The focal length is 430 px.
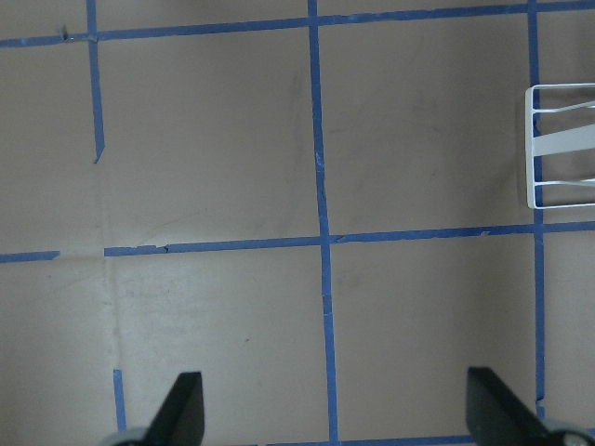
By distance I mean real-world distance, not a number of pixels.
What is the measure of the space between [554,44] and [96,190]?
524mm

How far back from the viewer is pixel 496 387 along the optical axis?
12.7cm

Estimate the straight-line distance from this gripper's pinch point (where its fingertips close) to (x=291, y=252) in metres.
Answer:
0.327

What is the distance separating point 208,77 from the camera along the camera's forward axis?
18.42 inches

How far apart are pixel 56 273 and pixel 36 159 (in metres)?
0.130

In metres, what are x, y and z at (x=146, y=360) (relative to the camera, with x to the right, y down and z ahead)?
(-0.176, 0.158, 0.499)

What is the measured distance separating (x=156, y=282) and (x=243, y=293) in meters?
0.099

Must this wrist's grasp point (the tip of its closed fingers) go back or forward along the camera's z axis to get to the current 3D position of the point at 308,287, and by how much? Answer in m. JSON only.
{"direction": "forward", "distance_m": 0.329}

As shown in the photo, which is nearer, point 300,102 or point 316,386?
point 300,102

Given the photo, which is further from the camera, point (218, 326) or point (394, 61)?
point (218, 326)

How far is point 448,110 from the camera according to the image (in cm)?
46.9

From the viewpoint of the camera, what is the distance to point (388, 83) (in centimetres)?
46.7

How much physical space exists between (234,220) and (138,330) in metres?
0.169

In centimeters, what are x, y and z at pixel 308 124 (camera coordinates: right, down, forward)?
(1.0, -11.0, 47.2)

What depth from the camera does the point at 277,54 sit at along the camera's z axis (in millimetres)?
465

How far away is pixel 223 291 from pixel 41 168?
0.802 feet

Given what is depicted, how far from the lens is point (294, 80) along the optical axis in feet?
1.534

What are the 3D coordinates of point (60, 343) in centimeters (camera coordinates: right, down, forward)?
(-27.5, 13.8, 49.9)

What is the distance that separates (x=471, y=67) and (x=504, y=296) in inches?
10.09

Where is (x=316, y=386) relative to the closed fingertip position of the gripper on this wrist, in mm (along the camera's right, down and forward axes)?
(9, 130, 339)

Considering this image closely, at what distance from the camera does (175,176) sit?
1.572 feet

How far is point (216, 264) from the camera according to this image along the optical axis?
0.488m

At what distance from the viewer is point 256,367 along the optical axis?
49.9 cm

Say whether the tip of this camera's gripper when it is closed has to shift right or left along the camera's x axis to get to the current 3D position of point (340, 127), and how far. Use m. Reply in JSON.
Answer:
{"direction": "right", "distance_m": 0.034}
